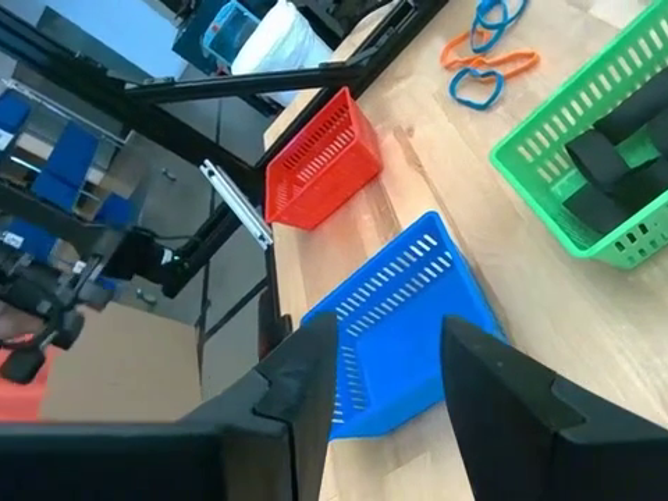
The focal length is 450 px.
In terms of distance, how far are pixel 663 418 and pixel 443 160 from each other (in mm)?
278

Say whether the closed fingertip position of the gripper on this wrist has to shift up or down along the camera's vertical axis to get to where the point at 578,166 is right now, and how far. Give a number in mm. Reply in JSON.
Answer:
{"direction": "up", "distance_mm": 76}

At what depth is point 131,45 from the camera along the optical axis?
14.421 ft

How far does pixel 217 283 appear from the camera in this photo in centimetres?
278.2

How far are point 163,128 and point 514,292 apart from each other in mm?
494

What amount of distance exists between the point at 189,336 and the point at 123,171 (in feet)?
8.35

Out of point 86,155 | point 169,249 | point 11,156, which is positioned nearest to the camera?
point 169,249

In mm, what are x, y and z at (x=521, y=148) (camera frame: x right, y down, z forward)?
(128, -70, 302)

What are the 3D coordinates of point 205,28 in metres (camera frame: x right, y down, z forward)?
(-0.733, -1.266, 2.585)

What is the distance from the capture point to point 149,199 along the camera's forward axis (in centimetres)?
454.7

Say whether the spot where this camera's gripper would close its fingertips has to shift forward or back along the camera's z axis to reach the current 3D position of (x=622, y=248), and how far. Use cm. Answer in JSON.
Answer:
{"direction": "forward", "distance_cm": 12.4}

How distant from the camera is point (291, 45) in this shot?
2094 millimetres

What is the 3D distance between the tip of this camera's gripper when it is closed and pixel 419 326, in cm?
25.8

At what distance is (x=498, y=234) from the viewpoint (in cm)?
34.3

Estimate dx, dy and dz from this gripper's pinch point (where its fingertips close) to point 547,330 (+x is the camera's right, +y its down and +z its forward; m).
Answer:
(0.122, 0.032, 0.172)

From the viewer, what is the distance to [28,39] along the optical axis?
50.7 centimetres

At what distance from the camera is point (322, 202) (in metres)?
0.52

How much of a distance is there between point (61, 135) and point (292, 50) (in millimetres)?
2536

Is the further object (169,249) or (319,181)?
(169,249)

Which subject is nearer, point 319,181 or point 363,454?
point 363,454

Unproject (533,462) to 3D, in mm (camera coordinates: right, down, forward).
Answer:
(28, 30, 62)

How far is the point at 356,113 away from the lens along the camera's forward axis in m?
0.50

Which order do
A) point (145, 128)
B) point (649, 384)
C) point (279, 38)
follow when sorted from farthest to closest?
point (279, 38)
point (145, 128)
point (649, 384)

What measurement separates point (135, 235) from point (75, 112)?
383.2 centimetres

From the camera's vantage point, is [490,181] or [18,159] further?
[18,159]

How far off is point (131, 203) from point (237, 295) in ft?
7.46

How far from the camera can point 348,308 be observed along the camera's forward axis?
0.38 metres
